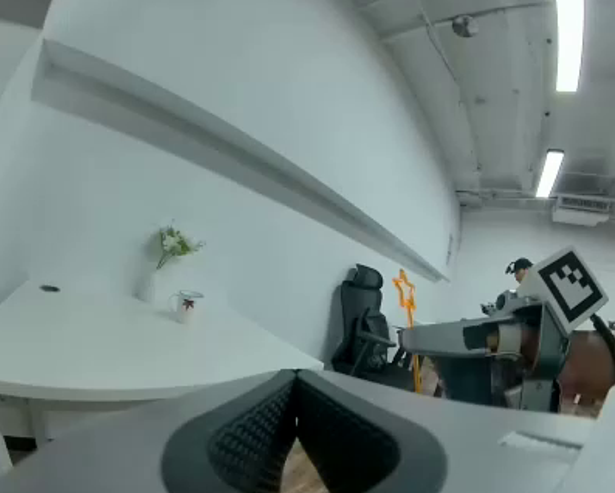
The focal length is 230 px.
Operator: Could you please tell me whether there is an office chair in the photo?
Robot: Yes, there is a black office chair near the wall.
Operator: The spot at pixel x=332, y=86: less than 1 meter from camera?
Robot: No
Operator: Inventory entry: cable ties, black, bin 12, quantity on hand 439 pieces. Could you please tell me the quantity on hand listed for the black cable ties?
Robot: 439 pieces
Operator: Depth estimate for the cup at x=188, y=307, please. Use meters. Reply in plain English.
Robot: The cup at x=188, y=307 is at a depth of 0.6 meters.
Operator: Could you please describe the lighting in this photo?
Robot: Bright indoor lighting
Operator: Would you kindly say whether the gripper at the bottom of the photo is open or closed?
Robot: Closed, with fingertips together
